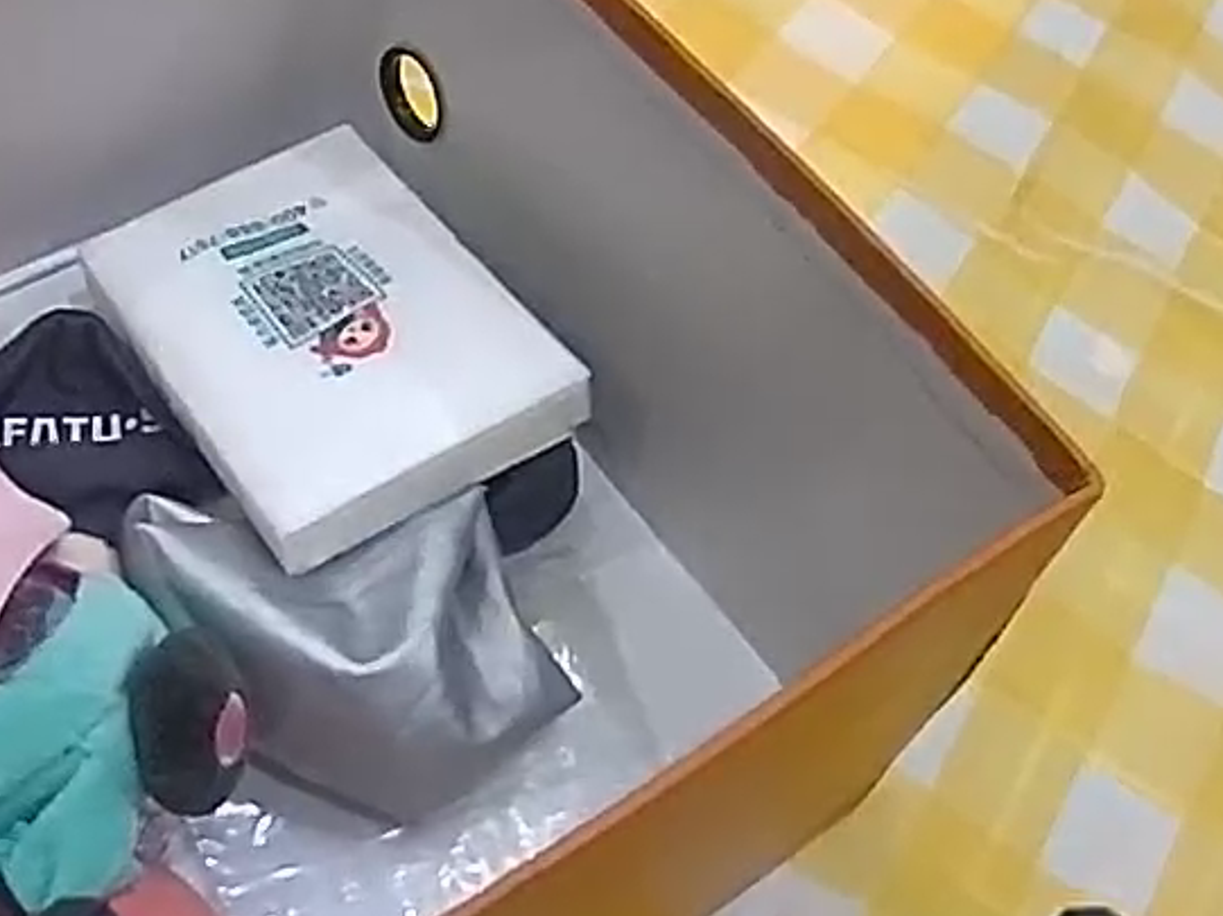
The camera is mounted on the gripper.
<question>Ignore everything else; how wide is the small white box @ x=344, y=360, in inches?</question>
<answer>2.7 inches, roughly.</answer>
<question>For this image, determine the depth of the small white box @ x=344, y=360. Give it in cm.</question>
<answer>About 33.4 centimetres.</answer>
